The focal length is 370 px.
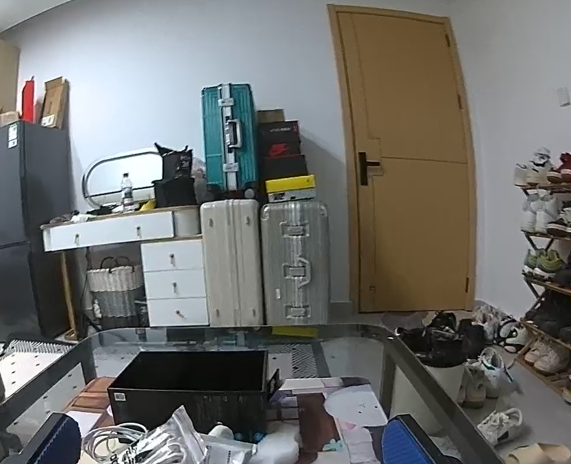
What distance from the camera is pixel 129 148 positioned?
2.323 m

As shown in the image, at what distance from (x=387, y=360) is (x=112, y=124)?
2.406 metres

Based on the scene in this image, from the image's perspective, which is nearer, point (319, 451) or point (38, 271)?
point (319, 451)

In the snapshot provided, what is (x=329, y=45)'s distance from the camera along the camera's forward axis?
7.598ft

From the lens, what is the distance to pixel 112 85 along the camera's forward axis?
2.302 meters

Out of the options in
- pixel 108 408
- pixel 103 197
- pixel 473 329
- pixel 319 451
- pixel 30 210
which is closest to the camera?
pixel 319 451

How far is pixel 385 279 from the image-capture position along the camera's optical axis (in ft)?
7.869

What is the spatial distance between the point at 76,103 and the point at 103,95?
0.228m

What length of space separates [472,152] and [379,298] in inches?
49.60

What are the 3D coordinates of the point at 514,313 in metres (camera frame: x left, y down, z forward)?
(-1.411, 0.398, 1.888)

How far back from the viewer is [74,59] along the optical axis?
228.6 cm

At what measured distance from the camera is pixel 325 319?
1.889m

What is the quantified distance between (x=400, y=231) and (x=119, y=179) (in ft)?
6.145

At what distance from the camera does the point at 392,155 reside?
7.728 feet

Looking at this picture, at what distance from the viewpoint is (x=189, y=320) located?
1923 mm

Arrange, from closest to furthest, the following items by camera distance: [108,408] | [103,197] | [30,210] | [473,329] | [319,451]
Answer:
[319,451]
[108,408]
[473,329]
[30,210]
[103,197]

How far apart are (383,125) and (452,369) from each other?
1.784 meters

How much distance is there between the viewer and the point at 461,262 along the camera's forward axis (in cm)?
240.0

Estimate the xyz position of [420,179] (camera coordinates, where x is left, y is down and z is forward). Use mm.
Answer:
(-911, -388, 2364)

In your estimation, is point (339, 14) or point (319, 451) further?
point (339, 14)

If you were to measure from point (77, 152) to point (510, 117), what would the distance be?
112.73 inches

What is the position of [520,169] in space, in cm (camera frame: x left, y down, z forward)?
(-112.0, -36.1, 148.3)

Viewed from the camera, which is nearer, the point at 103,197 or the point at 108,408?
the point at 108,408
